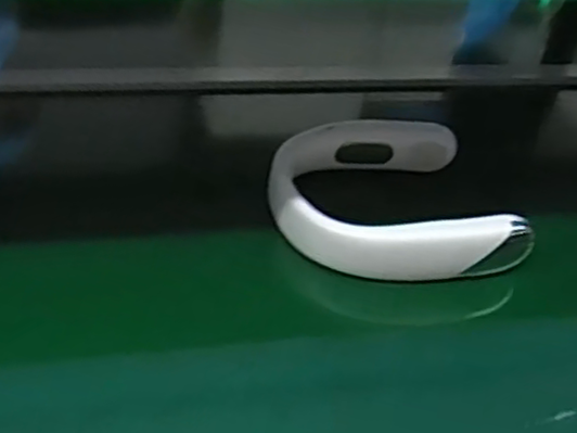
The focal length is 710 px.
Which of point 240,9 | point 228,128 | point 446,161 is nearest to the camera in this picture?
point 446,161

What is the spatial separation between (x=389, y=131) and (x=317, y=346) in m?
0.264

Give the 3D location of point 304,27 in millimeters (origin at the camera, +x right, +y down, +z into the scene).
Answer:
(38, -477, 1777)

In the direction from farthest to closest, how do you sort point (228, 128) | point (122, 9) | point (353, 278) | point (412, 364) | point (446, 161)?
point (228, 128) > point (122, 9) > point (446, 161) > point (353, 278) > point (412, 364)

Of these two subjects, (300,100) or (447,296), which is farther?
(300,100)

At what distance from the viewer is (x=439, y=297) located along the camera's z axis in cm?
65.0

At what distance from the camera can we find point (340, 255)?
2.004 ft

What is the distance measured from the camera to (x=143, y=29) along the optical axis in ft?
4.522

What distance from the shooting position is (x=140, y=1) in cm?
131.0

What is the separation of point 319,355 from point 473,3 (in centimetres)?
199.9

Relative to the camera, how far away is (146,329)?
1.698 ft

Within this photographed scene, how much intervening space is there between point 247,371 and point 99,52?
1.001m

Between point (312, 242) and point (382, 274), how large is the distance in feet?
0.207

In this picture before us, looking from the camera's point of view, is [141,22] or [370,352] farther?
[141,22]

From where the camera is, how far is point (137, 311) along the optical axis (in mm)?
523

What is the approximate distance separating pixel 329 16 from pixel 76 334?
1418 mm

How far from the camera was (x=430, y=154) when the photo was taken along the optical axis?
0.728 metres

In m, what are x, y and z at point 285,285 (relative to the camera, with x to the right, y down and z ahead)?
(-0.004, 0.057, 0.596)

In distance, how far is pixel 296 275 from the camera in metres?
0.610

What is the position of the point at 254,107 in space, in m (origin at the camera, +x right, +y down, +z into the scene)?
(-0.093, -0.293, 1.893)

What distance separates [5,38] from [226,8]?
54.2 centimetres

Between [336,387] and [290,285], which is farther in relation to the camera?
[290,285]

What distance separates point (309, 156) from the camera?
2.248 ft
